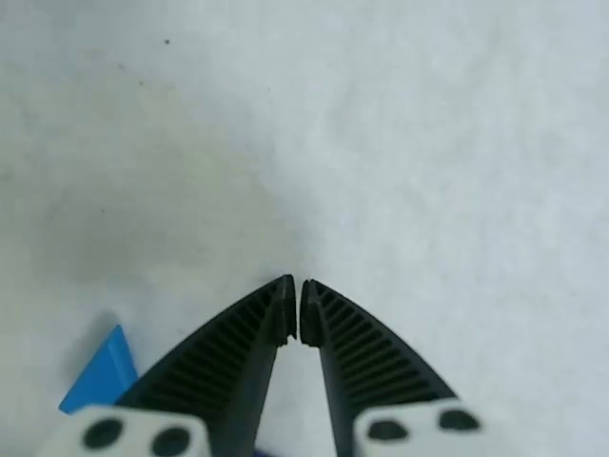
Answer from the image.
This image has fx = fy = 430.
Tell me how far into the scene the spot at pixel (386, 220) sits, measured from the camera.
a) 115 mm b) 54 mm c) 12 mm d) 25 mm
a
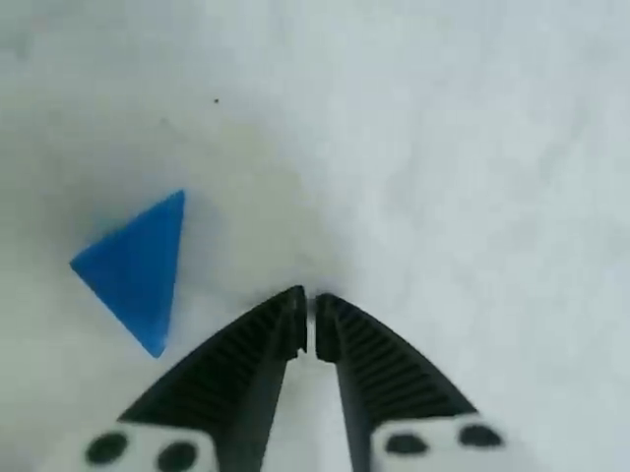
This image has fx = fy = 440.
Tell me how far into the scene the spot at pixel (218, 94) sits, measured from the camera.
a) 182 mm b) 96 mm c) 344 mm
b
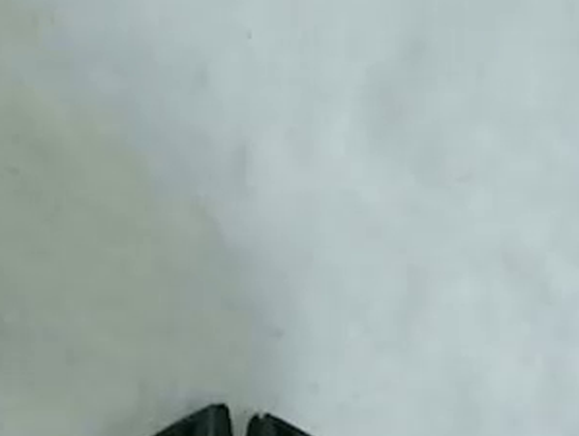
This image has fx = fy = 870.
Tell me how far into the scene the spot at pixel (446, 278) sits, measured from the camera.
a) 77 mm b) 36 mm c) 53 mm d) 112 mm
d
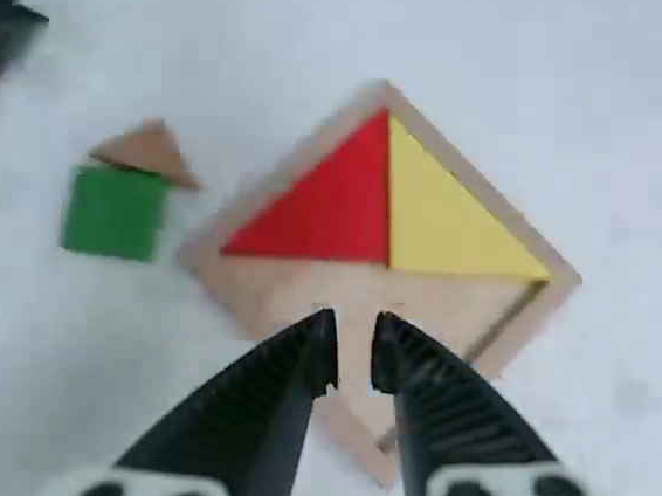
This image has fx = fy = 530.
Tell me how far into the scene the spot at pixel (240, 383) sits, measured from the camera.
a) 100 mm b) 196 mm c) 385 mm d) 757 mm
a
